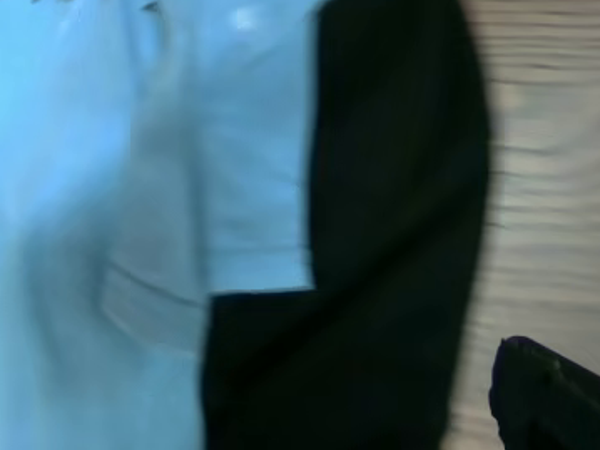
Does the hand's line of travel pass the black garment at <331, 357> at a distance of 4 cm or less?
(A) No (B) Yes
A
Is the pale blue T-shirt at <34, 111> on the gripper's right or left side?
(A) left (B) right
A
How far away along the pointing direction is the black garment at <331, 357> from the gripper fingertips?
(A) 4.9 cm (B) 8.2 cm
B
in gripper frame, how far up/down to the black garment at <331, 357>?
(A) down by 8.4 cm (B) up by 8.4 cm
A
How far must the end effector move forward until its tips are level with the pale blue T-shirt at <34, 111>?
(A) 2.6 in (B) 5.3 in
B
